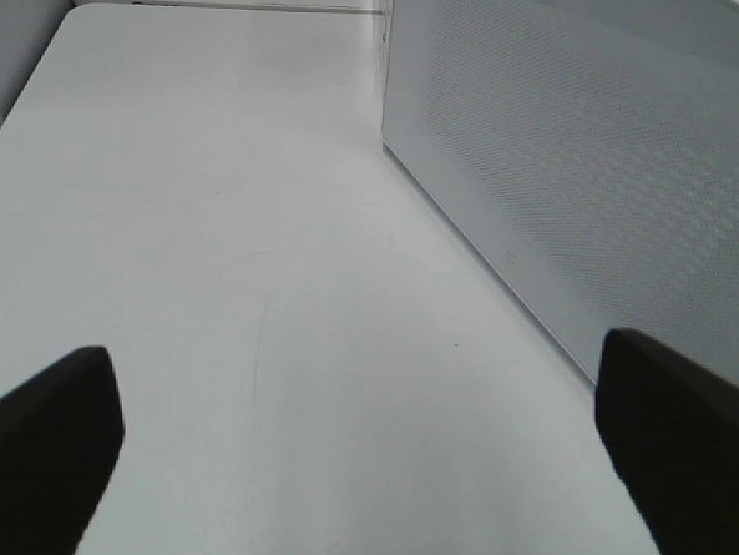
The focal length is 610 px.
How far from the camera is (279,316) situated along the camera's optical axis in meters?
0.430

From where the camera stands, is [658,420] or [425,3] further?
[425,3]

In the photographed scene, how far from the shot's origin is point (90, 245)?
46.0 centimetres

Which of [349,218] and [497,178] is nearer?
[497,178]

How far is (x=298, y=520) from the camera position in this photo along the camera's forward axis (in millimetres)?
347

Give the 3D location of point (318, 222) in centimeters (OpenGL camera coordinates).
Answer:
(-4.1, 4.4, -48.7)

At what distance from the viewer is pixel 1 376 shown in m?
0.391

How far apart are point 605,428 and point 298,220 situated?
386mm

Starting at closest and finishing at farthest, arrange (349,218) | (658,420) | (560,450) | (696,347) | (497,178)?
(658,420)
(696,347)
(560,450)
(497,178)
(349,218)

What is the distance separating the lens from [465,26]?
0.383 m

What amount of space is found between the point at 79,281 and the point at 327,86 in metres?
0.298

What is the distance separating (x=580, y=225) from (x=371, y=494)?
19.6 cm

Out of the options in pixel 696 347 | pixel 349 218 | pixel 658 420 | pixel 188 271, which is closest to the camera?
pixel 658 420

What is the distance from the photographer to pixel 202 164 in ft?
1.710

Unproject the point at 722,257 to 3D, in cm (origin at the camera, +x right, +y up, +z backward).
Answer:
(16.2, 0.9, -28.8)

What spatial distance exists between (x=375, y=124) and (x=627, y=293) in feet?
0.984

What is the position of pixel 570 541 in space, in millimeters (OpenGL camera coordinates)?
(110, -145, -350)

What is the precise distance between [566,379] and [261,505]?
0.209m

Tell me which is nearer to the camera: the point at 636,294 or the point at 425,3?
the point at 636,294

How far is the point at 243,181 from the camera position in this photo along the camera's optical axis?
1.677 ft

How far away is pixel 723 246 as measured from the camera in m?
0.285

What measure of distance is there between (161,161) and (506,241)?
297mm

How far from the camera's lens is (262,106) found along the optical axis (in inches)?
22.63
